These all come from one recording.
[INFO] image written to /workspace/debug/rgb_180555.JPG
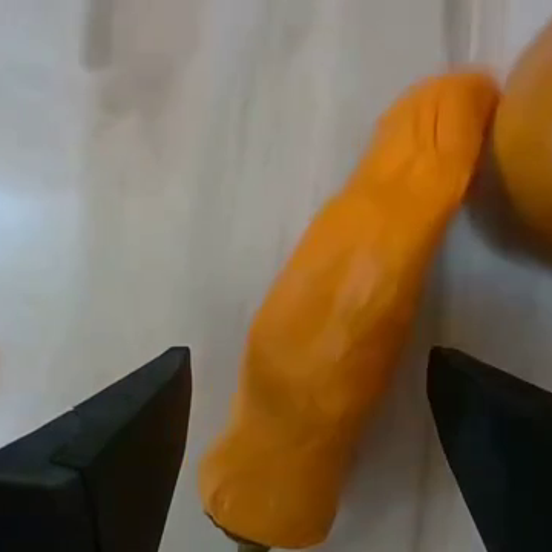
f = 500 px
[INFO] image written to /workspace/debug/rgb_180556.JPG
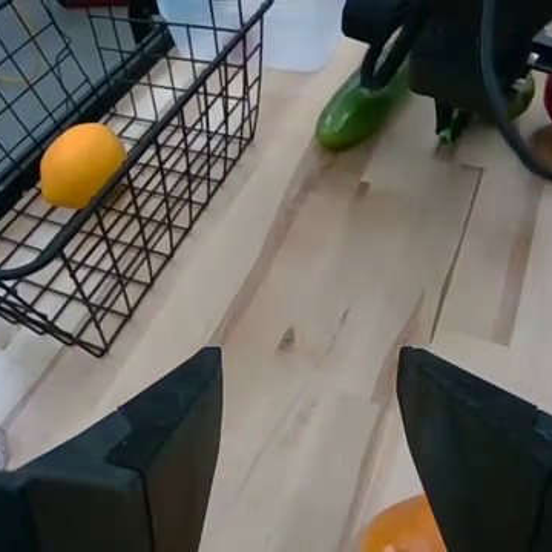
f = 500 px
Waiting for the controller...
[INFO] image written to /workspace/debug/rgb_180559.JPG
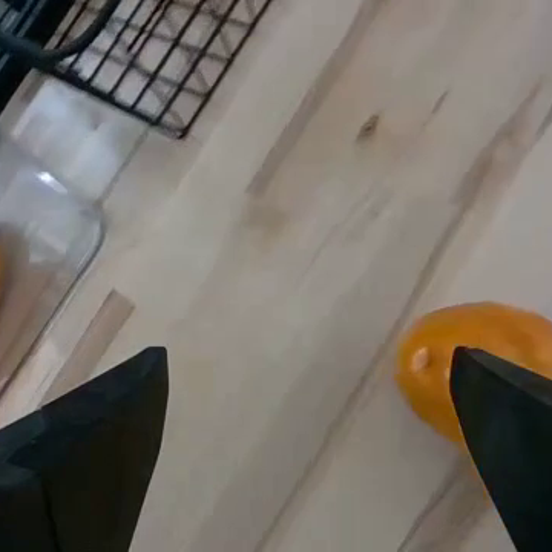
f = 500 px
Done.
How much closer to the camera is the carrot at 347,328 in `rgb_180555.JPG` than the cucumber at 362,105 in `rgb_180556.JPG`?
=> 0.307 meters
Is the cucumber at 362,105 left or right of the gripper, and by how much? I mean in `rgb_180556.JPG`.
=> 0.068 meters right
